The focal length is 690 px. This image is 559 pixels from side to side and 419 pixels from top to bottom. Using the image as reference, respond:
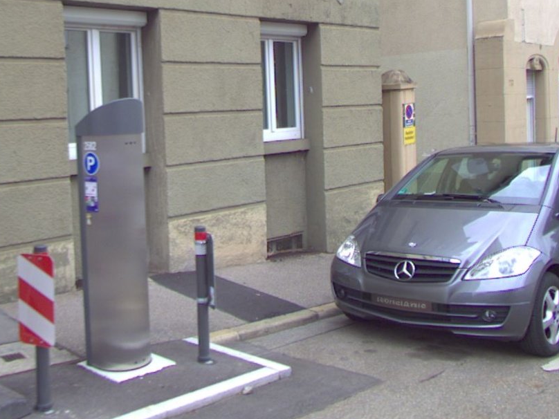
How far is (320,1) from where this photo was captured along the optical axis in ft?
29.0

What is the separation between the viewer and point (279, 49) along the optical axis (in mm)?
9433

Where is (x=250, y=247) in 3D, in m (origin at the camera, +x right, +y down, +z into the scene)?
(-0.36, 0.42, 8.09)

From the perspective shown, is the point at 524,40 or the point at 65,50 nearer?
the point at 65,50

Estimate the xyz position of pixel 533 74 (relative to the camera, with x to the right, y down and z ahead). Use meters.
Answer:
(5.07, -2.69, 14.93)

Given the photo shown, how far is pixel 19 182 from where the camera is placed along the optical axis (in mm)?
5719

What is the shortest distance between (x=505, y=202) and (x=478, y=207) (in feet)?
0.67

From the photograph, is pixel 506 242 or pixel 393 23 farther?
pixel 393 23

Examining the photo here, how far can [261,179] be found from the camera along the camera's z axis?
8170 mm

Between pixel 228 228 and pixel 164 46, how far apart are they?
2.11 meters

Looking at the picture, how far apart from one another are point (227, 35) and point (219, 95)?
662 mm

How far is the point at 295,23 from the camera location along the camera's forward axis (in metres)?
8.82

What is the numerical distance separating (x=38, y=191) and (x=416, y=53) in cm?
1052

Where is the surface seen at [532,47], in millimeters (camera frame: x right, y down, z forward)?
(4812, -3055, 14133)

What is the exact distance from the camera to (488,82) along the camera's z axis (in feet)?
44.6

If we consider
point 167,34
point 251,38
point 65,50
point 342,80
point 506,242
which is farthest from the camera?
point 342,80

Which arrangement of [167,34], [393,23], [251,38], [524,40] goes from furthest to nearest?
[393,23] > [524,40] > [251,38] > [167,34]

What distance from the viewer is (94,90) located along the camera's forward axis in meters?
6.71

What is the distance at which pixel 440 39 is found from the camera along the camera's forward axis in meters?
14.3

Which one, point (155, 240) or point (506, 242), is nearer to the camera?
point (506, 242)

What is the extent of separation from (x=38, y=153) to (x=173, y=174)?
164cm

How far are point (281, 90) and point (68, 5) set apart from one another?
13.3 feet

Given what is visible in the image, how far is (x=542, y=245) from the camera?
557 cm
